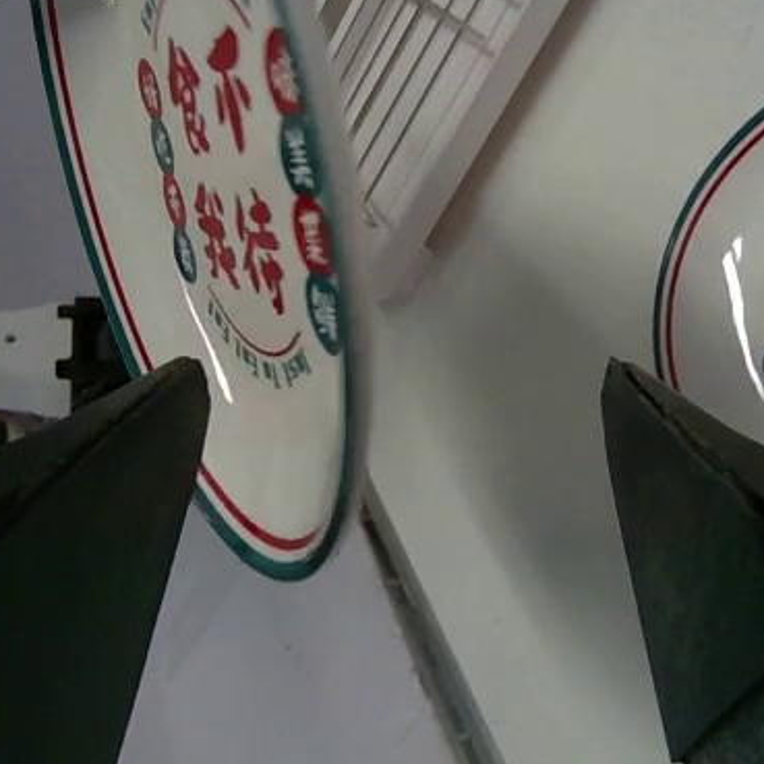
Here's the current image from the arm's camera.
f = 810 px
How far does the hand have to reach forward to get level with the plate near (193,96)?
Along where the gripper points, the separation between its tips and the plate near (193,96) is 0.083 m.
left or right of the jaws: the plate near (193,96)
From the hand's current position, the plate near (193,96) is to the left.
